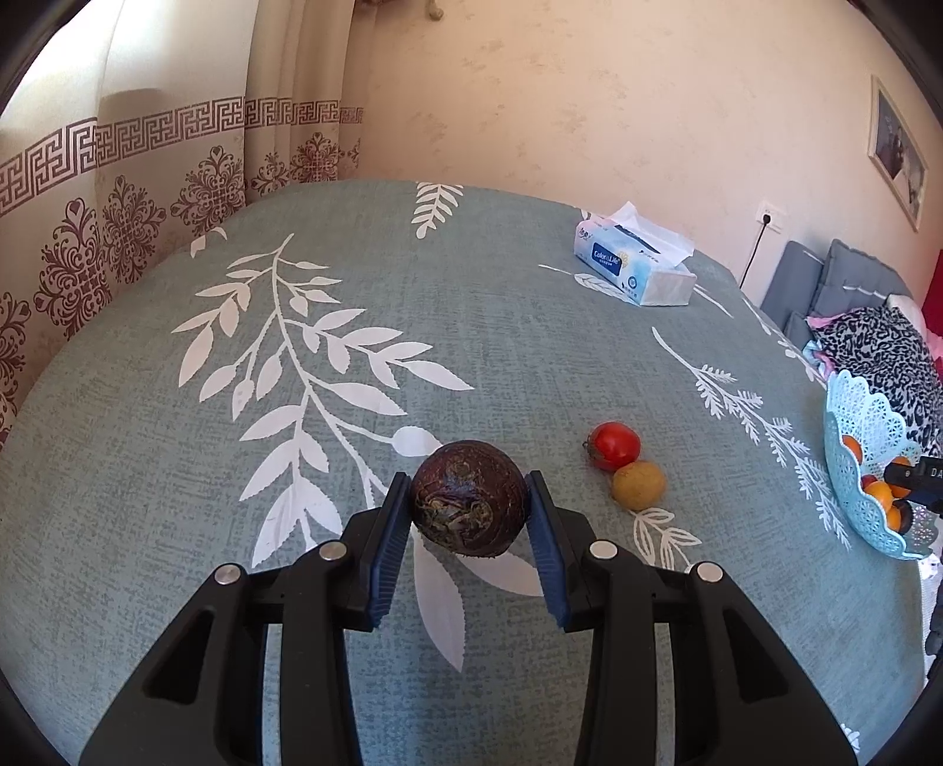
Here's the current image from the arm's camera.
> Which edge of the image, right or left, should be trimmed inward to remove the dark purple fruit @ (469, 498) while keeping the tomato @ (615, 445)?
Left
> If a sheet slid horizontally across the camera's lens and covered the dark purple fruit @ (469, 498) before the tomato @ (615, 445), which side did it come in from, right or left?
Left
